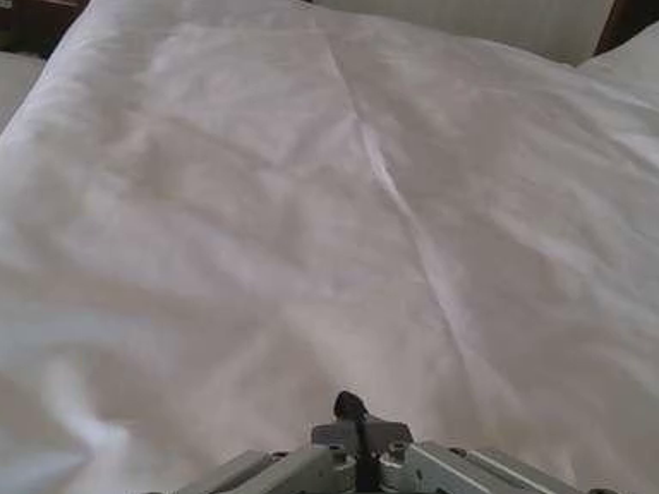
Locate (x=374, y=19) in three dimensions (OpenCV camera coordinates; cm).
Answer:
(8.6, -42.4, 129.1)

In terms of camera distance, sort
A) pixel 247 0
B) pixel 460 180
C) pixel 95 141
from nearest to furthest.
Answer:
1. pixel 95 141
2. pixel 460 180
3. pixel 247 0

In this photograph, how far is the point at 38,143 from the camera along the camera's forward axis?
1.598 ft

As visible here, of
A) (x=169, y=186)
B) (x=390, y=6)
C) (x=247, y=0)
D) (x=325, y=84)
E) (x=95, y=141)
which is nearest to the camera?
(x=169, y=186)

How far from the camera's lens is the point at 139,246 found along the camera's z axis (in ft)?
1.262

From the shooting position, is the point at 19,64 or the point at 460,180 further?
the point at 19,64

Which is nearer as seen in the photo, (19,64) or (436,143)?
(436,143)

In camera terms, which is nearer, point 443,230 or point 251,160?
point 443,230

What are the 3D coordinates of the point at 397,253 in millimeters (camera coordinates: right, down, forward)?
(42, 4, 422)

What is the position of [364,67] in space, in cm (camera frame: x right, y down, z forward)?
(4.6, -23.4, 90.2)

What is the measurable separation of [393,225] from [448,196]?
11.1 cm

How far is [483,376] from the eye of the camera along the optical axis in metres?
0.334

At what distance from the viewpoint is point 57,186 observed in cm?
42.5

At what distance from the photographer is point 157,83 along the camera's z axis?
2.293ft

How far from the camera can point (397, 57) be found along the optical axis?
3.336ft

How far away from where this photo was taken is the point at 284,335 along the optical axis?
1.126 ft

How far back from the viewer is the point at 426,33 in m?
1.281

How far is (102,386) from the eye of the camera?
28.3 cm

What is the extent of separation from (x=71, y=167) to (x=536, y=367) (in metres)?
0.319

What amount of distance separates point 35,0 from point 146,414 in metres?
1.211

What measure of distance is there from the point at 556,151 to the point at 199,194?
0.448m

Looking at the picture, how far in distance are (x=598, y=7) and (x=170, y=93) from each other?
130.88 inches

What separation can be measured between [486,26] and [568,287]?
322.2 cm
